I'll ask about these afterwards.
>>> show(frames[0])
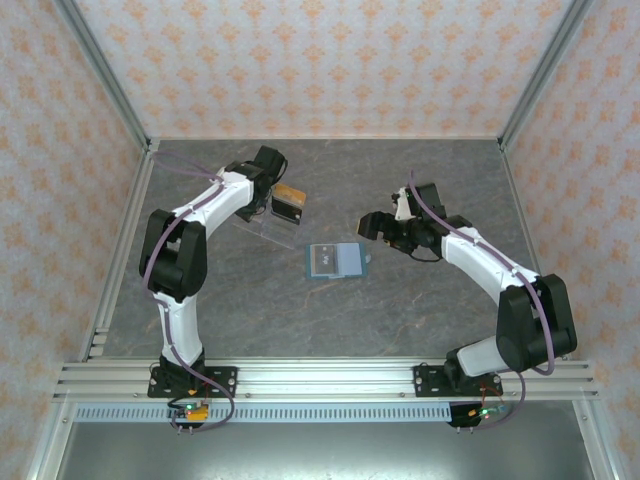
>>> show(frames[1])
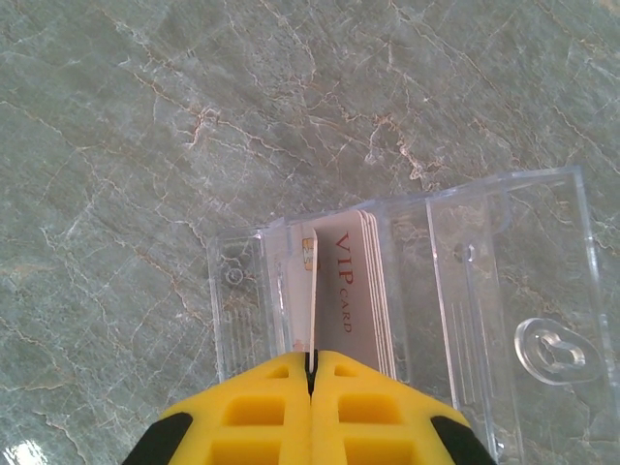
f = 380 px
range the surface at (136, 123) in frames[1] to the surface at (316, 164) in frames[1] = 3.4 in
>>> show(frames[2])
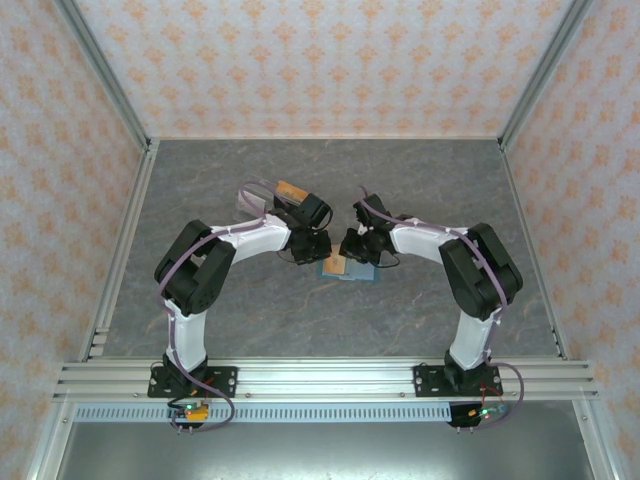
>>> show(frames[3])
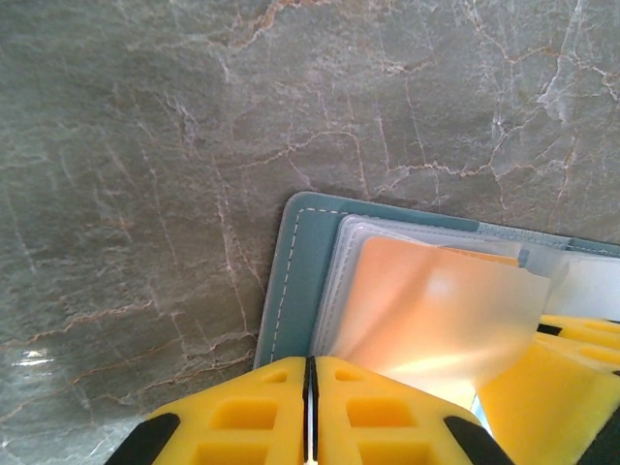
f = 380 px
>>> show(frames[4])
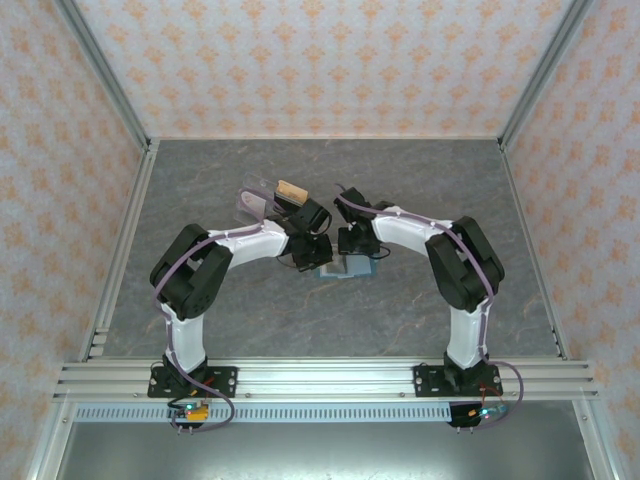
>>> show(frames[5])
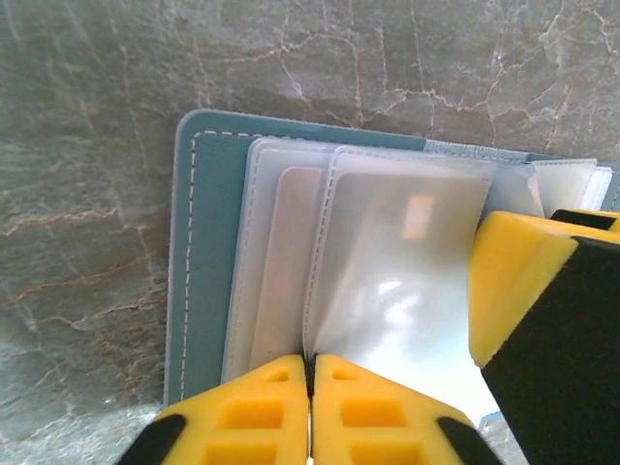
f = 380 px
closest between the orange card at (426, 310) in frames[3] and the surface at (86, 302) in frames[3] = the surface at (86, 302) in frames[3]
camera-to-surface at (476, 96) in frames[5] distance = 3.9 in
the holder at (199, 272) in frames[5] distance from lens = 3.2 in
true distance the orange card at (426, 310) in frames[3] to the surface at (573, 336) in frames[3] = 1.7 in
